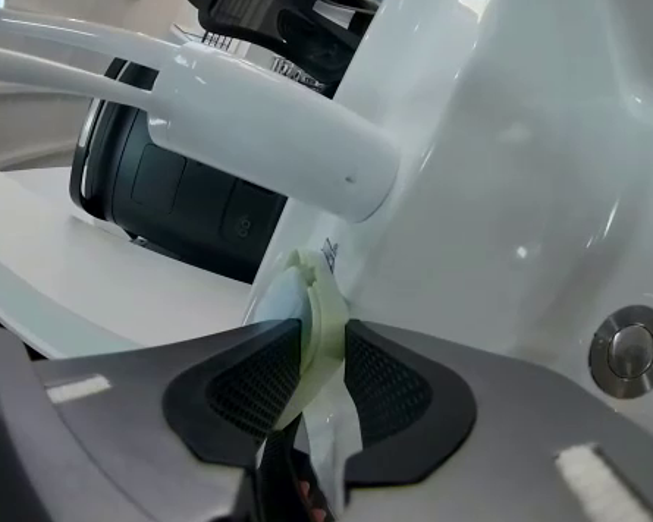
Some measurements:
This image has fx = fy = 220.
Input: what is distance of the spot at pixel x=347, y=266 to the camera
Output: Approximately 12.8 cm
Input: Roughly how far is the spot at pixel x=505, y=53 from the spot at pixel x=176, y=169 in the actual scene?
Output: Approximately 59.9 cm
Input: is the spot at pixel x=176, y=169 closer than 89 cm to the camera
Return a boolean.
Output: True
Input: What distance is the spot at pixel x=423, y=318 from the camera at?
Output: Approximately 12.5 cm
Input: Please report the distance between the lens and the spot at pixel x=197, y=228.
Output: Approximately 50.8 cm
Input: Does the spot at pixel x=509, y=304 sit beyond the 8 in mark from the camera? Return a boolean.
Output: False
